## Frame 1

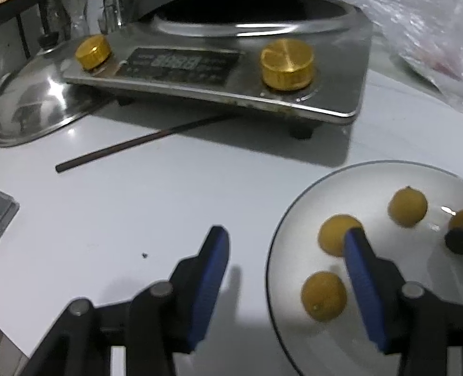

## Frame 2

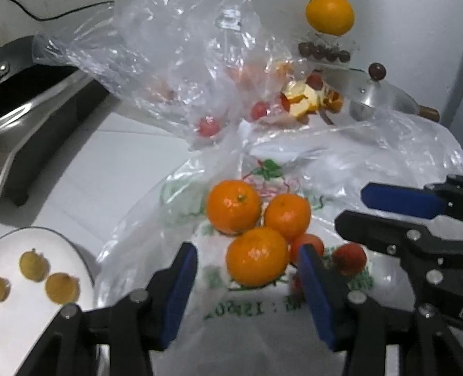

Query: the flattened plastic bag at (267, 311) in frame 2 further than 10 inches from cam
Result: no
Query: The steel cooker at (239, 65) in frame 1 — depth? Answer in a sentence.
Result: It's 8.8 inches away.
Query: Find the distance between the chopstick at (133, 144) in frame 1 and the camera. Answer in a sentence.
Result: It's about 10.9 inches away.
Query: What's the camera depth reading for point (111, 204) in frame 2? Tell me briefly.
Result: Maybe 9.2 inches.
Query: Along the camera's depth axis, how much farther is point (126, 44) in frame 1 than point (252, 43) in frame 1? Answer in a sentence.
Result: Depth difference is 1.7 inches.
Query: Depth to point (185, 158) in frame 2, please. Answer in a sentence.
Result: It's 11.2 inches away.
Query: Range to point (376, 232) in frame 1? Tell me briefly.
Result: About 6.8 inches from the camera.
